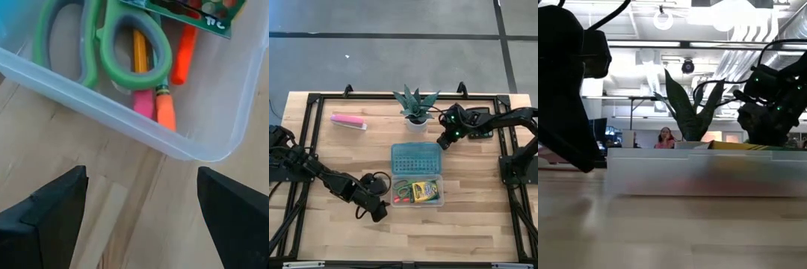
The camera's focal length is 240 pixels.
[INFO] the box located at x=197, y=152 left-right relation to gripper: right
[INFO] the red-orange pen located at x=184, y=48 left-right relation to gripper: right
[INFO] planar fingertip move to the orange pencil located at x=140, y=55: 0.0 in to the left, then 2.0 in up
